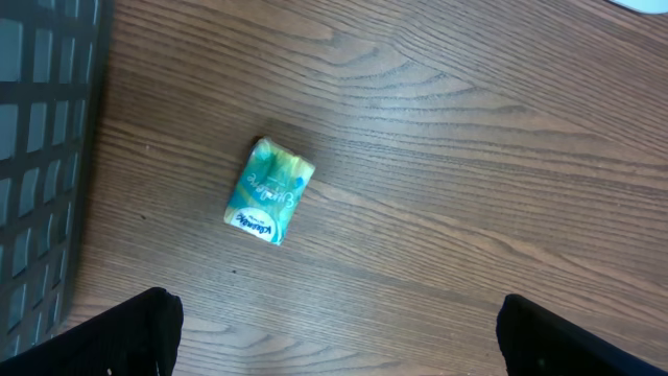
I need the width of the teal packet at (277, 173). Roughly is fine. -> 2 in
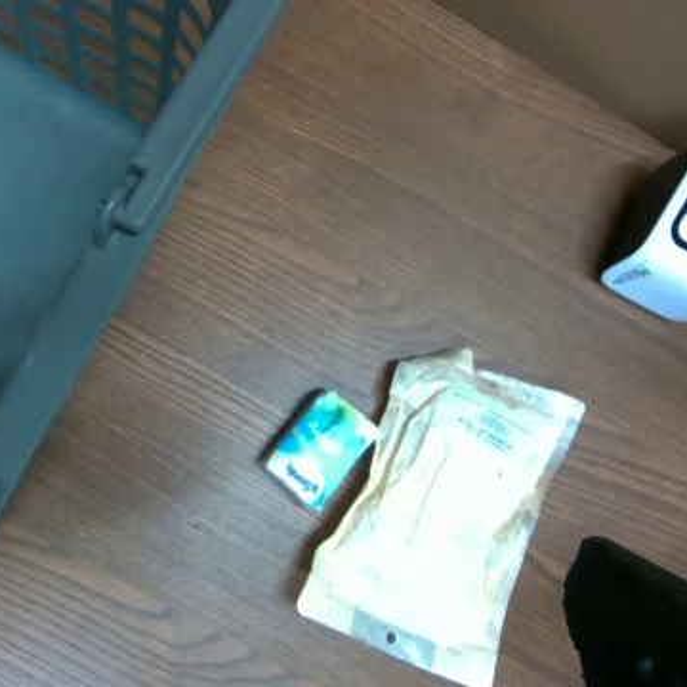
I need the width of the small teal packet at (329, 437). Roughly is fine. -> 2 in
